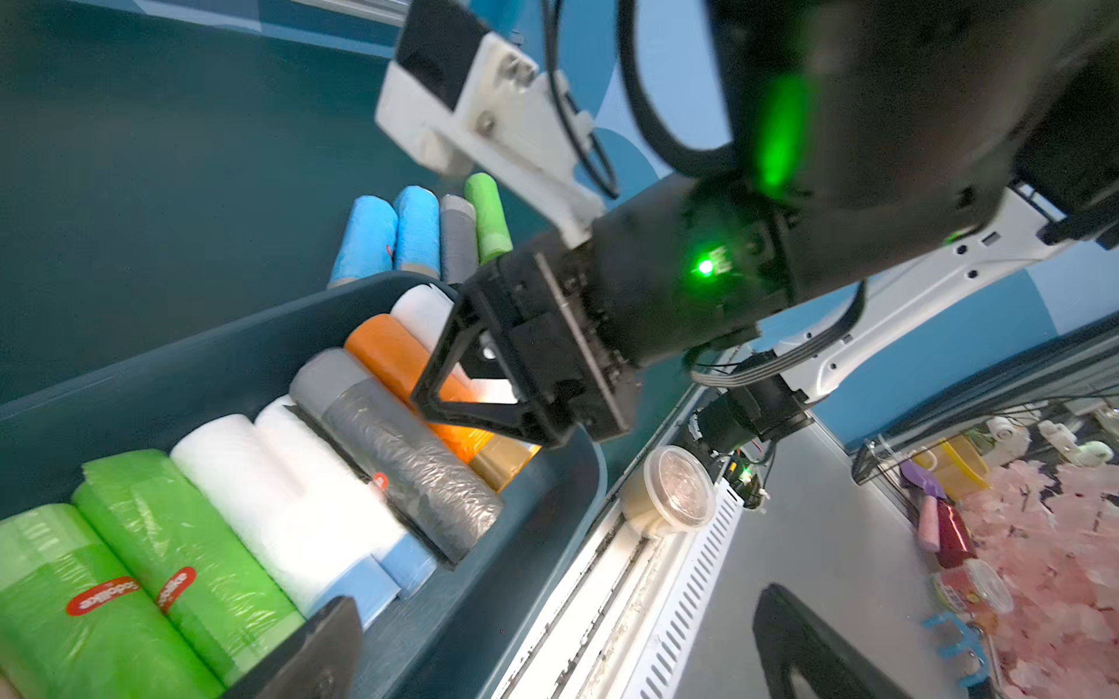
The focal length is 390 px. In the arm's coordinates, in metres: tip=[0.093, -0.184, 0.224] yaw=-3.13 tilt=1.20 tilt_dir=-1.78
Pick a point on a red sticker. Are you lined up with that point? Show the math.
Red sticker: at (180, 581)
Going straight down, the gripper lands at: (382, 664)
Offset right in the picture: about -0.108 m
Offset up in the picture: about 0.025 m
Picture right, in the arm's axes = (cos(yaw), sin(yaw)) = (cos(-3.13), sin(-3.13)) = (-1.000, -0.012)
Picture up, in the arm's axes = (-sin(yaw), cos(yaw)) = (0.012, -1.000)
Move = offset right * picture right + offset up * picture up = -0.108 * (-1.000, -0.012) + 0.025 * (0.012, -1.000) = (0.108, -0.024) m
New position = tip + move = (0.093, -0.184) + (0.108, -0.024) = (0.201, -0.208) m
Length of the move = sqrt(0.108^2 + (-0.024)^2) = 0.111 m
Lined up (within 0.02 m)? 0.111 >= 0.02, so no
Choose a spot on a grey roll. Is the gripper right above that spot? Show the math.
Grey roll: at (433, 489)
Going straight down, the gripper lands at: (382, 664)
Offset right in the picture: about -0.005 m (as if seen from straight overhead; perspective puts the point's pixel right of the landing spot)
Offset up in the picture: about 0.074 m
Picture right, in the arm's axes = (cos(yaw), sin(yaw)) = (cos(-3.13), sin(-3.13)) = (-1.000, -0.012)
Picture up, in the arm's axes = (-sin(yaw), cos(yaw)) = (0.012, -1.000)
Move = offset right * picture right + offset up * picture up = -0.005 * (-1.000, -0.012) + 0.074 * (0.012, -1.000) = (0.006, -0.074) m
New position = tip + move = (0.093, -0.184) + (0.006, -0.074) = (0.099, -0.258) m
Length of the move = sqrt(0.006^2 + (-0.074)^2) = 0.074 m
Lined up (within 0.02 m)? 0.074 >= 0.02, so no
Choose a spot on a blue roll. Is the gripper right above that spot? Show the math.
Blue roll: at (417, 205)
Going straight down, the gripper lands at: (382, 664)
Offset right in the picture: about -0.068 m (as if seen from straight overhead; perspective puts the point's pixel right of the landing spot)
Offset up in the picture: about 0.372 m
Picture right, in the arm's axes = (cos(yaw), sin(yaw)) = (cos(-3.13), sin(-3.13)) = (-1.000, -0.012)
Picture up, in the arm's axes = (-sin(yaw), cos(yaw)) = (0.012, -1.000)
Move = offset right * picture right + offset up * picture up = -0.068 * (-1.000, -0.012) + 0.372 * (0.012, -1.000) = (0.072, -0.371) m
New position = tip + move = (0.093, -0.184) + (0.072, -0.371) = (0.165, -0.555) m
Length of the move = sqrt(0.072^2 + (-0.371)^2) = 0.378 m
Lined up (within 0.02 m)? 0.378 >= 0.02, so no
